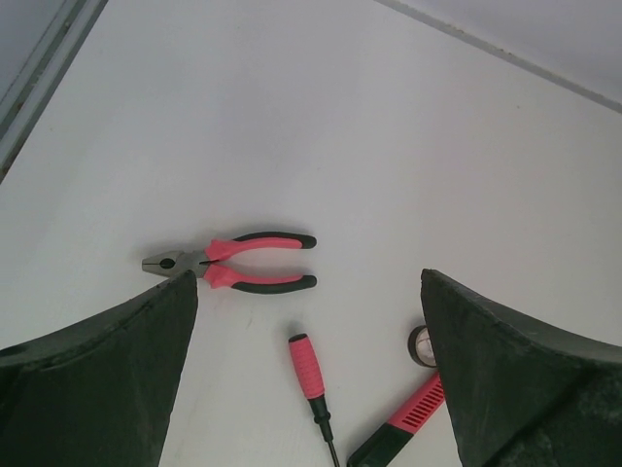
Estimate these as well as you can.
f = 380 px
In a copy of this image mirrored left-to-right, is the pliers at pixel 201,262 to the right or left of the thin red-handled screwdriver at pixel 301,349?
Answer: right
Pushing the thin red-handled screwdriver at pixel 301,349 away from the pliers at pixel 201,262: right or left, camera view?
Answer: right
